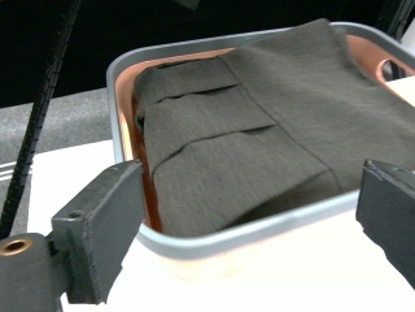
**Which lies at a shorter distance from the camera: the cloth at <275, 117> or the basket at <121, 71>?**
That would be the cloth.

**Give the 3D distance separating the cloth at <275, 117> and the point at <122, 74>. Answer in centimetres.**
Roughly 13.5 centimetres.

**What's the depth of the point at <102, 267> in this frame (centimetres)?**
The depth is 7.1 centimetres.

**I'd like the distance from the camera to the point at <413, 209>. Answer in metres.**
Around 0.070 metres.

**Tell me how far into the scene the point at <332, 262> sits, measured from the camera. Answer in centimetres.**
That's 20.8 centimetres.

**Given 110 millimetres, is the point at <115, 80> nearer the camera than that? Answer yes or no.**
no

